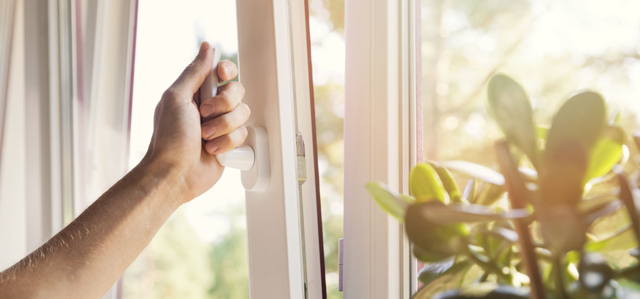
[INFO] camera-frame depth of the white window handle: 539 millimetres.
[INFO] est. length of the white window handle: 154 millimetres.
